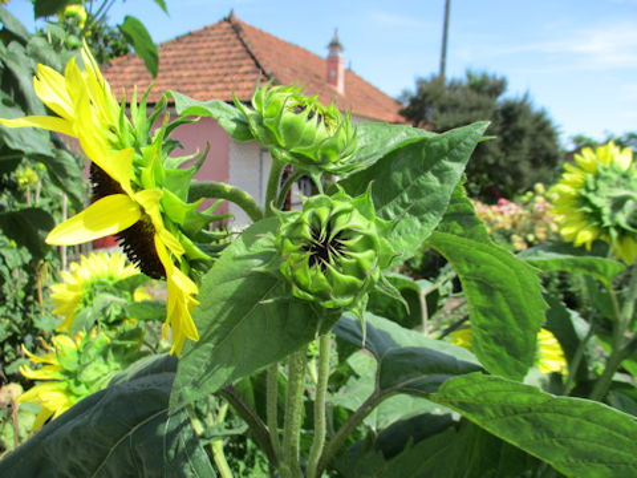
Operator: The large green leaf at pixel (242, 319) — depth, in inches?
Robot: Around 23.6 inches
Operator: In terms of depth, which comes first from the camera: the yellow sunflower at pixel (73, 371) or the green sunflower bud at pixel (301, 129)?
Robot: The green sunflower bud
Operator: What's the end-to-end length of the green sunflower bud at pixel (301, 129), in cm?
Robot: Around 9.9 centimetres
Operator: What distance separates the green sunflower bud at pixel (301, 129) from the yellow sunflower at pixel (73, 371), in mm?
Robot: Around 448 millimetres
